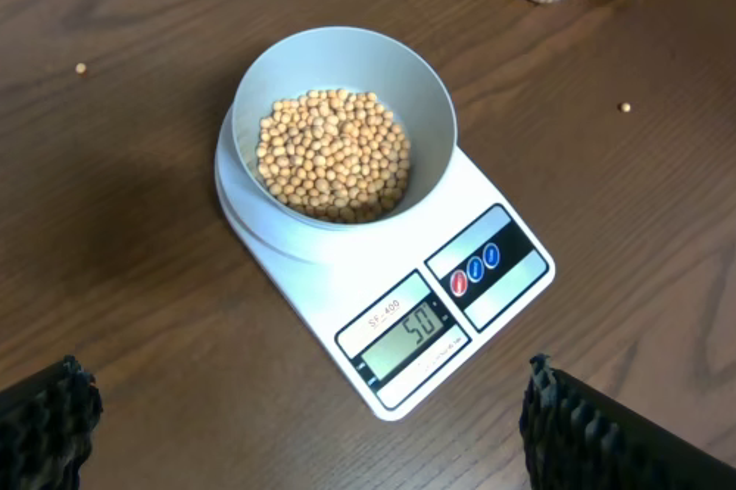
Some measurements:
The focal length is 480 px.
### Sideways and up-down adjustment to point the claw at the bowl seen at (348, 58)?
a) right: 20 mm; up: 37 mm b) left: 20 mm; down: 37 mm c) right: 20 mm; down: 37 mm d) left: 20 mm; up: 37 mm
a)

### camera to the bowl distance pls
a) 284 mm b) 136 mm c) 65 mm
a)

### Looking at the image, how far left or right of the fingertips is the white scale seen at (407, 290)?
a) left: 57 mm b) right: 57 mm
b)

